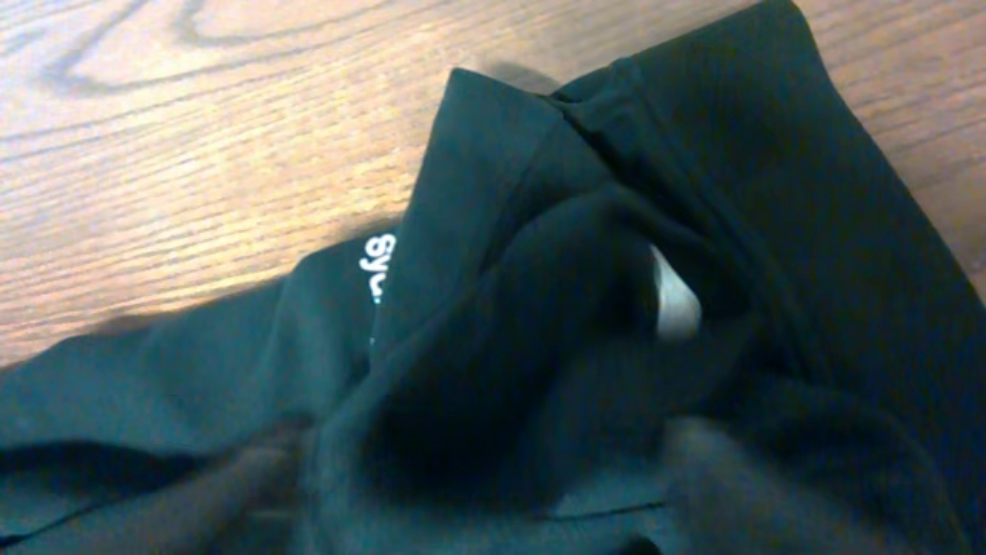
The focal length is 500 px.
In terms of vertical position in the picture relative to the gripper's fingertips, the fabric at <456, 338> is further up.
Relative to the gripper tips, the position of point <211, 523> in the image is lower.
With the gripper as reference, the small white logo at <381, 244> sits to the left.
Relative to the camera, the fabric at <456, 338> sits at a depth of 15.4 cm.
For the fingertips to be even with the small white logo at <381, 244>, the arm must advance 10.2 cm.
